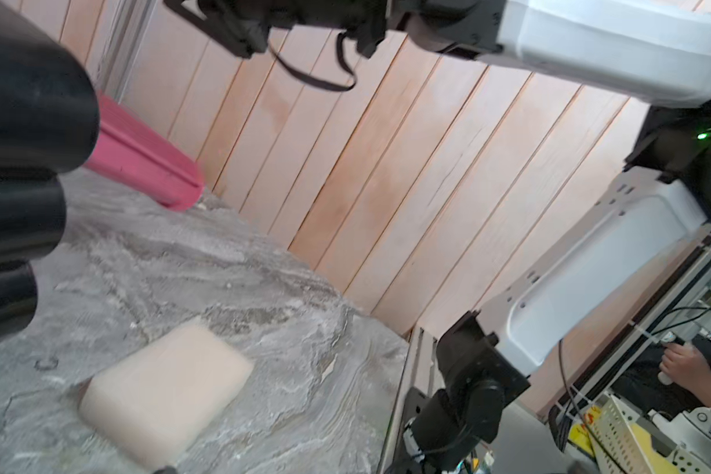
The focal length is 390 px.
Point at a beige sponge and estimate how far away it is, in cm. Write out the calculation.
Location: (154, 400)
Opposite edges: (114, 442), (213, 334)
Size in pixels = √((213 - 114)² + (442 - 334)²) = 147 px
Actual size ≈ 10.6 cm
Distance from the camera = focal length × actual size / size in pixels = 390 × 10.6 / 147 = 28.1 cm
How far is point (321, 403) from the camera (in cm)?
39.8
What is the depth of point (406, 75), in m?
0.654
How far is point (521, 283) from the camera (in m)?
0.384
